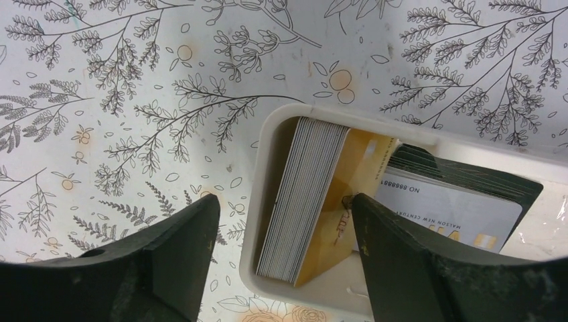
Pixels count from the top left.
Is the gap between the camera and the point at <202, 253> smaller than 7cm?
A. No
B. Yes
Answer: A
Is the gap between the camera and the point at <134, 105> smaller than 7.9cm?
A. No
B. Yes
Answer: A
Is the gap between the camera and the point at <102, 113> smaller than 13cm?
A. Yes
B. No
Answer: B
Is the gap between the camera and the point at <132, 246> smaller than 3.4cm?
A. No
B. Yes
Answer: A
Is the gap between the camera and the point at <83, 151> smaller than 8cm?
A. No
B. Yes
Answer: A
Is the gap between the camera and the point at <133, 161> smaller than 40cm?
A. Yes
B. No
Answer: A
